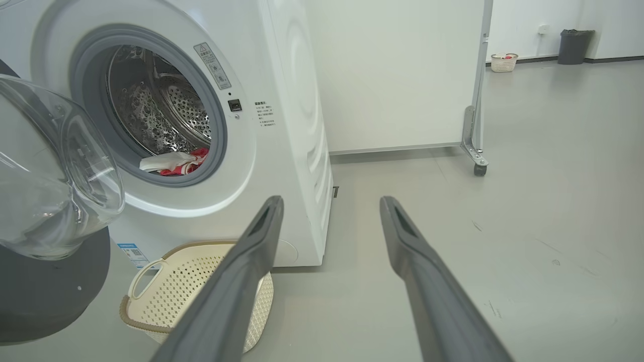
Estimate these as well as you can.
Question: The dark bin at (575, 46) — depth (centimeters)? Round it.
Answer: 206 centimeters

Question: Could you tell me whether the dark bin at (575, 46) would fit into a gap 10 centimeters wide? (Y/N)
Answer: N

